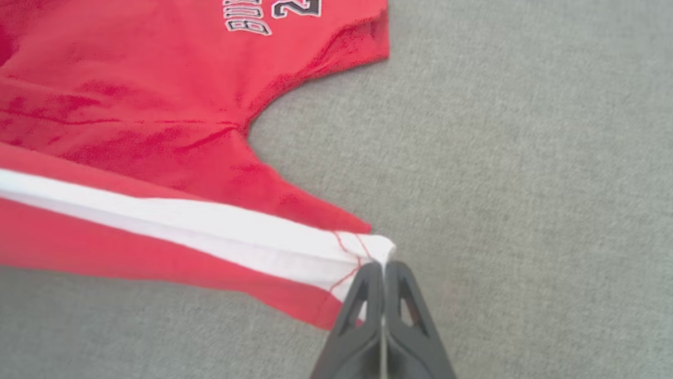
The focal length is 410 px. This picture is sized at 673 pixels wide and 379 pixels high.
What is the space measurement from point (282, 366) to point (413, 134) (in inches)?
5.62

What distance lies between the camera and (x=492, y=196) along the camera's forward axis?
0.210 metres

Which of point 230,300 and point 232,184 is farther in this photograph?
point 232,184

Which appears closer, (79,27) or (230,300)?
(230,300)

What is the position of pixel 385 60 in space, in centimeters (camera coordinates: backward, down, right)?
(-26.0, -7.7, 3.1)

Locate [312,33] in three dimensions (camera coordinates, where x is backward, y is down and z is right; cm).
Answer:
(-27.6, -9.5, -1.3)

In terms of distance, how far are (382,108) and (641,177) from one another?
0.150m

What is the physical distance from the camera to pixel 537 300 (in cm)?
18.4

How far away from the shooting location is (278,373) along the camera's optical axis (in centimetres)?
19.6

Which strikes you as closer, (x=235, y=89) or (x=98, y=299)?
(x=98, y=299)

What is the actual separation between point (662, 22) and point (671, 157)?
0.104 m

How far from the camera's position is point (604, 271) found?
0.604 ft

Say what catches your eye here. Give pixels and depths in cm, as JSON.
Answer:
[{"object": "lettering", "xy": [273, 2], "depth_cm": 29.1}]

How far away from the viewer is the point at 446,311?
0.190 metres

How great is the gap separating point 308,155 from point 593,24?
0.198 meters

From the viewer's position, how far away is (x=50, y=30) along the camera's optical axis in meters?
0.301

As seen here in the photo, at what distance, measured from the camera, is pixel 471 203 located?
0.210m

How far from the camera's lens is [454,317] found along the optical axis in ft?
0.617
